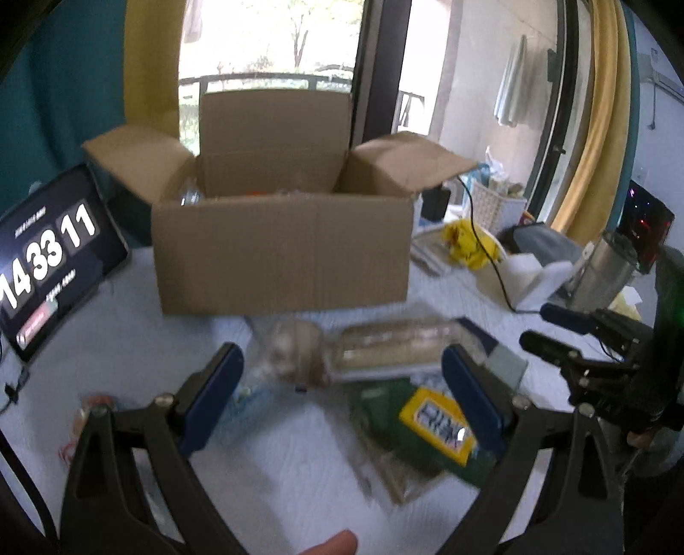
Operator: Of the spot at pixel <146, 167> and the spot at pixel <219, 173>, which lies nearer to the camera?
Robot: the spot at pixel <146, 167>
Operator: Find out if the spot at pixel <145, 198> is farther than 0.1 m from the camera
Yes or no?
Robot: yes
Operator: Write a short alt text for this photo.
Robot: A robot gripper's view of a cluttered white table with a cardboard box and wrapped packages by a window.
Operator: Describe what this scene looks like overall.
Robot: A table with a pale cover stands in front of a large window or glass door with teal and yellow curtains. A container with its flaps up sits toward the back, with packaged items in front of it and a screen showing large digits on the left. Dark gripper parts reach in from the bottom, and more black robotic hardware is at the right.
Operator: In this picture, how far from the camera is the spot at pixel <178, 214>?
Robot: 0.193 m
Operator: How far from the camera would you say the open cardboard box at <277, 255> is?
Robot: 0.234 m
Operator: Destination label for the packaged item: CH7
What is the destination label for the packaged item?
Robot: The destination label is CH7.
